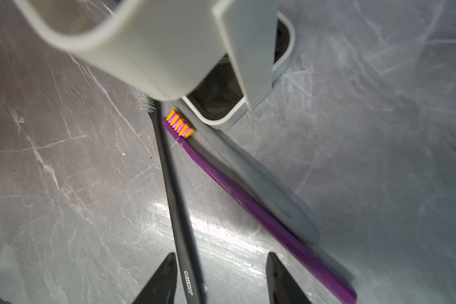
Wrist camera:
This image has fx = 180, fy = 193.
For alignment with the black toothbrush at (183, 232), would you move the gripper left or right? My answer: left.
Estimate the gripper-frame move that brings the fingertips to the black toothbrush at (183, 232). Move 3.3 cm left, 2.9 cm down and 4.6 cm forward.
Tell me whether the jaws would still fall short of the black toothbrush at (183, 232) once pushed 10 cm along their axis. No
